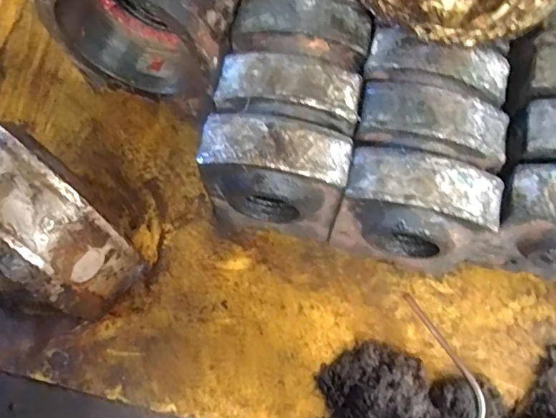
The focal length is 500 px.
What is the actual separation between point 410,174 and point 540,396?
0.32 metres

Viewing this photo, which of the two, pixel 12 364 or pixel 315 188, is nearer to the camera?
pixel 315 188

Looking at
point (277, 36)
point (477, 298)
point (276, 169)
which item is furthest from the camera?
point (477, 298)

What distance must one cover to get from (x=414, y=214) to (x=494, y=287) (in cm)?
23.1

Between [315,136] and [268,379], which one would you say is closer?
[315,136]

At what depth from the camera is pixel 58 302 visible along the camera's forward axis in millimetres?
481

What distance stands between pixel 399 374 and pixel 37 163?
45.2cm

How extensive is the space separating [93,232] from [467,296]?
18.12 inches

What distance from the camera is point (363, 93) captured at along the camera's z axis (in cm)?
56.1

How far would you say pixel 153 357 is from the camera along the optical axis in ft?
2.03

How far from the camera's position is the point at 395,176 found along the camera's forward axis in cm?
50.1

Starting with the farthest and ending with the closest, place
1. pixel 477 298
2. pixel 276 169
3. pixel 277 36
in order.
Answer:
pixel 477 298, pixel 277 36, pixel 276 169

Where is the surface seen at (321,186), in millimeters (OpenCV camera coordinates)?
(46, -24, 530)

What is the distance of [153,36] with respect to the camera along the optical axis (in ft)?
2.37

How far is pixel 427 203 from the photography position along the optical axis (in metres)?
0.49

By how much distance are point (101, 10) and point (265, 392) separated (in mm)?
530

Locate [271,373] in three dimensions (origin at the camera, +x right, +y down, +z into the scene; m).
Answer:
(-0.008, 0.202, 0.611)

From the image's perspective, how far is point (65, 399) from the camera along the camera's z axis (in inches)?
24.08

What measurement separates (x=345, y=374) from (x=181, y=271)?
24.6cm

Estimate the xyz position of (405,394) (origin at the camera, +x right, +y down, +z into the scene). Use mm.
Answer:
(146, 214, 571)

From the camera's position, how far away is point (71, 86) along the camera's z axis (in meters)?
0.76

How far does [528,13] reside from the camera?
0.51m

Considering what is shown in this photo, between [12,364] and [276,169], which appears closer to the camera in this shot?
[276,169]
